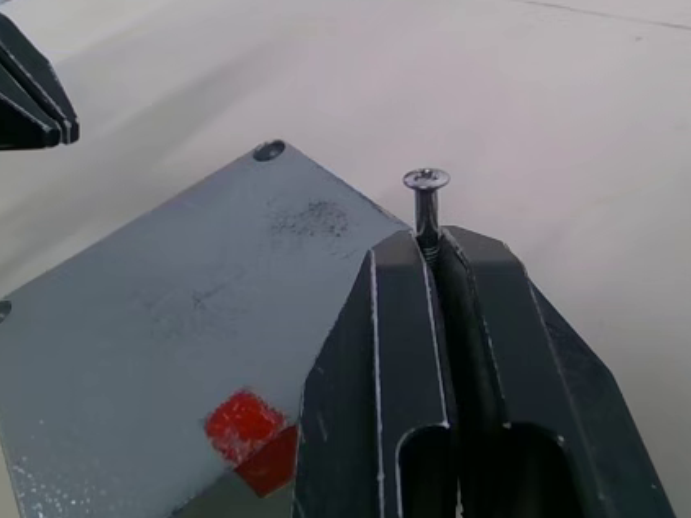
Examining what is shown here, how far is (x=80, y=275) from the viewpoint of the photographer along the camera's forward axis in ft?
0.460

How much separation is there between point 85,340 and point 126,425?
0.025m

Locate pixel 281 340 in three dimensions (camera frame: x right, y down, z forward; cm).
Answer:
(-1.1, 1.4, 11.1)

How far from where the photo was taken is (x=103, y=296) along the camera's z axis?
0.439 feet

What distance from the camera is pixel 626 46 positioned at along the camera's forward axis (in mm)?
264

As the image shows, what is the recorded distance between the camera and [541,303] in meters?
0.074

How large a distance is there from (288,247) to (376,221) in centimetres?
1.8

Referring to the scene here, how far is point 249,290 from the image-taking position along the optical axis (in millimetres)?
124

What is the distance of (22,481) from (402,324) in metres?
0.074

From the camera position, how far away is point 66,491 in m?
0.101

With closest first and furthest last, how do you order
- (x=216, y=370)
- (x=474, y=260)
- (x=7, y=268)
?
(x=474, y=260)
(x=216, y=370)
(x=7, y=268)

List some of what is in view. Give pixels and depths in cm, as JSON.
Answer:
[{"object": "screw", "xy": [425, 192], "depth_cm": 10.7}]

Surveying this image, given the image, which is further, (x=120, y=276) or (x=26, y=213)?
(x=26, y=213)

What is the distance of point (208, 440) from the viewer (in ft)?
0.329

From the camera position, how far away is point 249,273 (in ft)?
0.413

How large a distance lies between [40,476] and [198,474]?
2.8 cm

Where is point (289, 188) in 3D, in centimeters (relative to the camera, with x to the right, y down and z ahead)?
(-1.2, -1.5, 13.7)

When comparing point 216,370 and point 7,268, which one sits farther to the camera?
point 7,268
